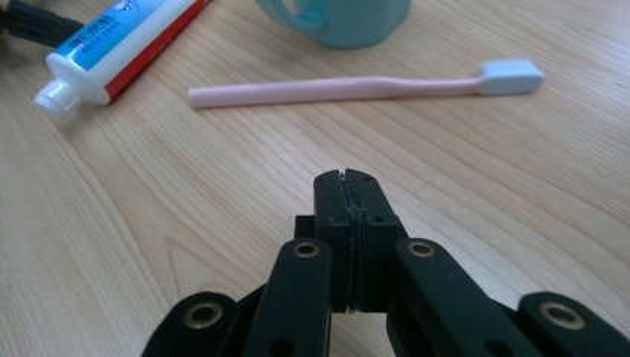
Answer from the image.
Q1. closer to camera: the toothbrush at <357, 88> or the point at <269, 244>?
A1. point at <269, 244>

Q2. Which has the larger distance to the camera, the point at <37, 329> or the point at <614, 54>?
A2. point at <614, 54>

Q3. Need to know how much deeper the point at <452, 46> is than the point at <266, 192>. Answer in cm.
A3. 2.8

Q4. Would you say the point at <485, 188> or the point at <354, 133> is farther from the camera?
A4. point at <354, 133>

Q5. So how far is the toothbrush at <357, 88> from the point at <485, 188> (cm)?
A5. 8.2

Q6. distance from the point at <266, 192> to the point at <37, 329> (cm)?
A6. 11.8

